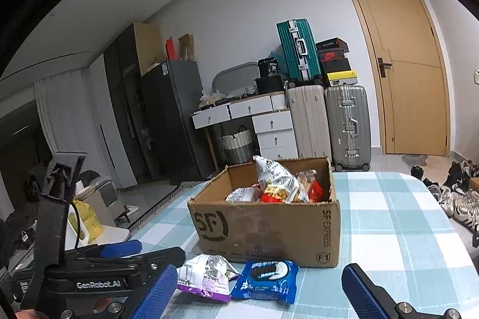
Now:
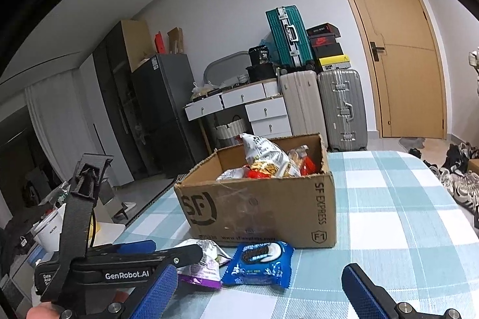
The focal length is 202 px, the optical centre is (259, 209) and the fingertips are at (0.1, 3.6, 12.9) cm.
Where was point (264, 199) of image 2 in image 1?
[274, 221]
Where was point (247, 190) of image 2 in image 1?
[259, 212]
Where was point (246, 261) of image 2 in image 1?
[254, 277]
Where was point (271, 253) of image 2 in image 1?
[278, 271]
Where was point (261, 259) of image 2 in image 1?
[269, 276]
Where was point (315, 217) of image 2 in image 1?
[320, 240]
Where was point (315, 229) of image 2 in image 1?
[320, 250]
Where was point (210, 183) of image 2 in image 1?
[224, 204]
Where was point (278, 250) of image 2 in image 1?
[285, 269]
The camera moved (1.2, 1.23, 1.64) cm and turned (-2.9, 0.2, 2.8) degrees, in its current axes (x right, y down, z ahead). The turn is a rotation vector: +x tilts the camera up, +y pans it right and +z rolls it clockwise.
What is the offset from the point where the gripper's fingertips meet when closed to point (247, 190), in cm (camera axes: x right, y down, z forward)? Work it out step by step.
In image 1: (259, 212)
Lens distortion: small
With the camera's turn undone = (259, 212) rotated by (2.9, -0.2, -2.8) degrees = (258, 202)
Disparity in y = 202 - 190 = 12 px
Pixels from centre = 202 - 209 = -7 px
Depth = (focal length × move down - pixels from centre × move ahead) / disparity = (202 × 1.23 - (-7) × 1.64) / 12 = (248.46 - (-11.48)) / 12 = 259.94 / 12 = 21.7 cm
Right of the camera = (x - centre x) × depth / focal length = (247 - 259) × 21.7 / 202 = -1.3 cm
Down from the camera = (y - centre y) × depth / focal length = (190 - 209) × 21.7 / 202 = -2.0 cm
From the fingertips = (right, down, depth) - fingertips = (-1.3, -2.0, 21.7) - (0.1, 3.6, 12.9) = (-1.4, -5.6, 8.8) cm
Is that point where the fingertips would close? no
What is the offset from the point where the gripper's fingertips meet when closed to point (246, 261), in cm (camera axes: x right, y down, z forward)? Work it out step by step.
In image 1: (254, 277)
Lens distortion: too large to triangulate
Estimated depth ≈ 21.8 cm
Right of the camera = (x - centre x) × depth / focal length = (246 - 259) × 21.8 / 202 = -1.4 cm
Down from the camera = (y - centre y) × depth / focal length = (261 - 209) × 21.8 / 202 = 5.6 cm
From the fingertips = (right, down, depth) - fingertips = (-1.4, 5.6, 21.8) - (0.1, 3.6, 12.9) = (-1.5, 2.0, 8.9) cm
Is that point where the fingertips would close? no
